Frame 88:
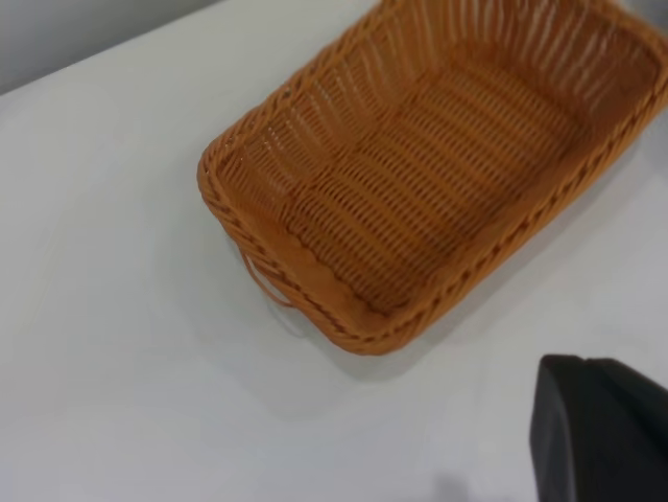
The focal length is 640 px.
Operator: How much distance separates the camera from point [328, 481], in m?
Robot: 0.449 metres
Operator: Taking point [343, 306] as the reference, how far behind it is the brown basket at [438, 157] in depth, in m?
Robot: 0.068 metres
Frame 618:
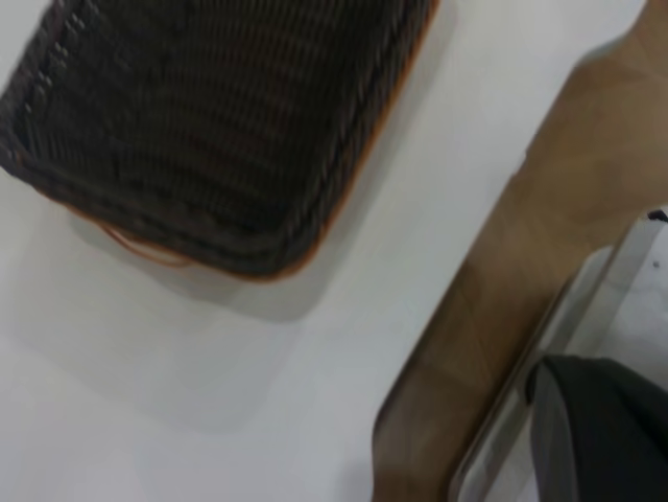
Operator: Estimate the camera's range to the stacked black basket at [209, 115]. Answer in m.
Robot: 0.443 metres
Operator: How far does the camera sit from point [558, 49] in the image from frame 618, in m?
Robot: 0.491 metres
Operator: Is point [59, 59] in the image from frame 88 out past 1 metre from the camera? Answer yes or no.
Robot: no
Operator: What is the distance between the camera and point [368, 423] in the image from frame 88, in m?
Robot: 0.458 metres
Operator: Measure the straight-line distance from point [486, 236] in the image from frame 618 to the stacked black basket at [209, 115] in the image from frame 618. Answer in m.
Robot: 0.912 metres
